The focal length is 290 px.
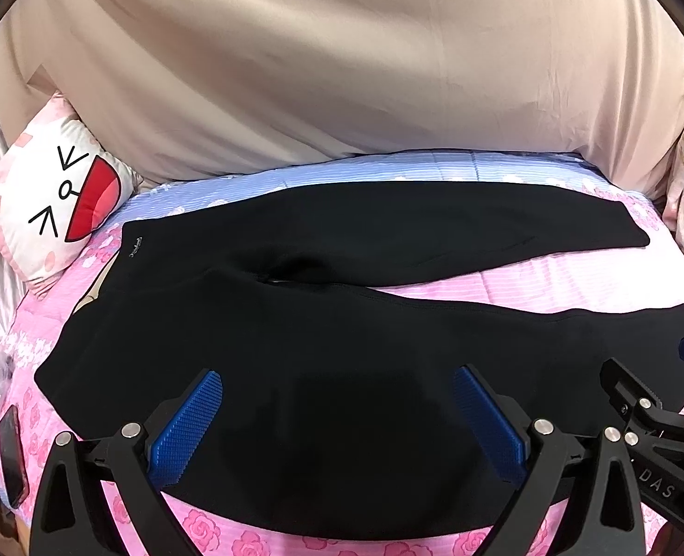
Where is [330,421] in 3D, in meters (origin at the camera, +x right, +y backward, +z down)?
(-0.008, -0.180, 0.099)

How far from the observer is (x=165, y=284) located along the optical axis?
0.955 feet

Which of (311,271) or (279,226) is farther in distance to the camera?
(279,226)

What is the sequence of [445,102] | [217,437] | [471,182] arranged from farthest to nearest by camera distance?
[471,182] → [445,102] → [217,437]

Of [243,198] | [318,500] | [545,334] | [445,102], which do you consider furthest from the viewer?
[243,198]

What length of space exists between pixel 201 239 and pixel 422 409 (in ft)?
1.056

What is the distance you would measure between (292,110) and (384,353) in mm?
358

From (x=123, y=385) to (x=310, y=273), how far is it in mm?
222

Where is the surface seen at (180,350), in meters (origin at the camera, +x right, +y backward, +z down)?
(-0.149, -0.226, 0.066)

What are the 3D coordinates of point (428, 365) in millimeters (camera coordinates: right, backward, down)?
(66, -202, 65)

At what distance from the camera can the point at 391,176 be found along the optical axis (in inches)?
16.75

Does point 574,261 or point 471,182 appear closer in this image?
point 574,261

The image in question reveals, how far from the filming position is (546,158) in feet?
1.379

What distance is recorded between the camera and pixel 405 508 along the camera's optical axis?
0.435ft

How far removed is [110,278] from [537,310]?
1.777ft

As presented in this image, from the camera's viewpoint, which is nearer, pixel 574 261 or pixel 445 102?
pixel 574 261

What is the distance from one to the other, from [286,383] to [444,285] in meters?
0.169

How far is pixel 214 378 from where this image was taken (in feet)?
0.340

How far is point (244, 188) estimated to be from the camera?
0.455m

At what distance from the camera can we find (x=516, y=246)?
0.925 feet

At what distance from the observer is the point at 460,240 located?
29.5cm

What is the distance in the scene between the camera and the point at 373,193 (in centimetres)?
37.5

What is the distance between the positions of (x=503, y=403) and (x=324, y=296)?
192 mm
